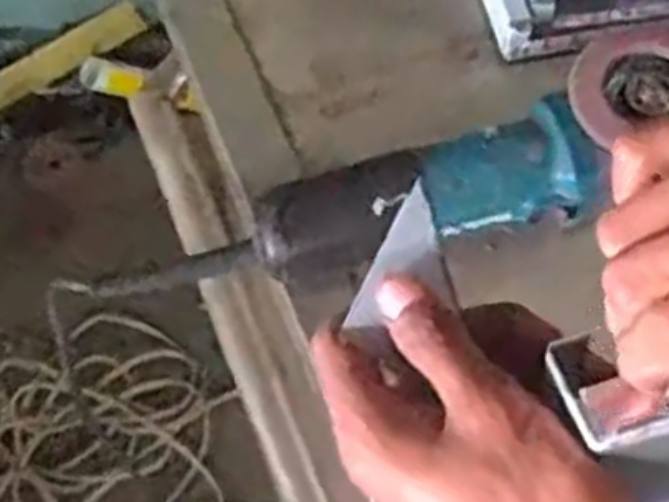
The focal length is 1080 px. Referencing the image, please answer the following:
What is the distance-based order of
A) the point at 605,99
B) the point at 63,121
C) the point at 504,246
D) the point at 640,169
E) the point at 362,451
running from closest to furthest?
the point at 640,169 → the point at 362,451 → the point at 605,99 → the point at 504,246 → the point at 63,121

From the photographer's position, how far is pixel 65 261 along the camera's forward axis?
1.75m

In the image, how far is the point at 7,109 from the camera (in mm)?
1613

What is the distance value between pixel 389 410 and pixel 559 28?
453 millimetres

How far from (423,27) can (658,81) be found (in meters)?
0.21

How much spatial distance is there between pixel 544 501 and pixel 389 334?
0.08 metres

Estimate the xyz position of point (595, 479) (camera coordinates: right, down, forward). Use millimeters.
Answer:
(78, 69, 322)

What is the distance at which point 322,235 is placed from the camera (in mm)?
644

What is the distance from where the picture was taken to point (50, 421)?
1439mm

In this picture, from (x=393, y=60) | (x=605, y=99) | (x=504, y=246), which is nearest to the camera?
(x=605, y=99)

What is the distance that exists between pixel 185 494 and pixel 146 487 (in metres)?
0.05

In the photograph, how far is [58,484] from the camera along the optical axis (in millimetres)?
1410

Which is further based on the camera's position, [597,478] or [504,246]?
[504,246]

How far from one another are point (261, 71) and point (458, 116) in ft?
0.46

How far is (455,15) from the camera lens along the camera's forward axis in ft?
2.54

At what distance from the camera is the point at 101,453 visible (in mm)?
1427

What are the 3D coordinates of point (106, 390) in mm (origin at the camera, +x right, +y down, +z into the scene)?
(-301, 184, 1469)

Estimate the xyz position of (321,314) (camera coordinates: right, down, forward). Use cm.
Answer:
(-0.7, 3.8, 65.2)

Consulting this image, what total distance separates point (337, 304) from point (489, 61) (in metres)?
0.22

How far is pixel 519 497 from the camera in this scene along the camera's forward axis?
31.9 centimetres

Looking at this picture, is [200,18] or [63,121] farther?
[63,121]

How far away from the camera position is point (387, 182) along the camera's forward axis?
63.6 cm

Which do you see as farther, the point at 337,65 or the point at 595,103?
the point at 337,65
